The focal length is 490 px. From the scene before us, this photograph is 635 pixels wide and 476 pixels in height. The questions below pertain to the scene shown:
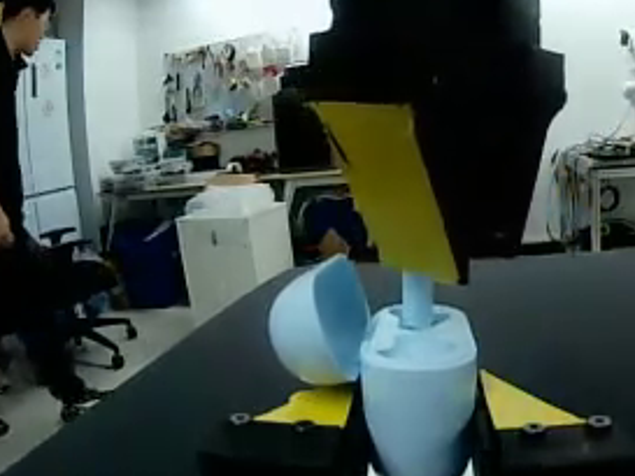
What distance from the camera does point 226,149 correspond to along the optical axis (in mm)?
3486

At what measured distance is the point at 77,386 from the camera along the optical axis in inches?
78.30

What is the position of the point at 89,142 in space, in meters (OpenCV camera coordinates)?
(-1.696, -0.638, 3.279)

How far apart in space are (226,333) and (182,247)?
1.96 m

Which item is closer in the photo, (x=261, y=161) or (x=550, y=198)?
(x=550, y=198)

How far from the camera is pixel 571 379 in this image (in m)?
0.32

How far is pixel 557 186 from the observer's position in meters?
2.71

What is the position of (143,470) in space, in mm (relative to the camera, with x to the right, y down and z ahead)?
(-121, 152, 284)

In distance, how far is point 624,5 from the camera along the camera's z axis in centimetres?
235.9

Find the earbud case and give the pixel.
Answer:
(422, 374)

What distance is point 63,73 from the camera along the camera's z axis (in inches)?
124.02

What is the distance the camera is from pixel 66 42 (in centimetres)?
320.1

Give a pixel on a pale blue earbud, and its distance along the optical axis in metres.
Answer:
(412, 298), 0.104 metres

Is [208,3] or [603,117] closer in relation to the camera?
[603,117]

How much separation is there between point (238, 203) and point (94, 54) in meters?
2.05

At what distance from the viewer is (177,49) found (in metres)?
3.56

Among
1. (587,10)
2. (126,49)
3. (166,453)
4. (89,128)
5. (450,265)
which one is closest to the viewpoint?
(450,265)

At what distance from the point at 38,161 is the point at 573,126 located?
3.52 meters

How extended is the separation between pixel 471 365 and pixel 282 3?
11.576 ft
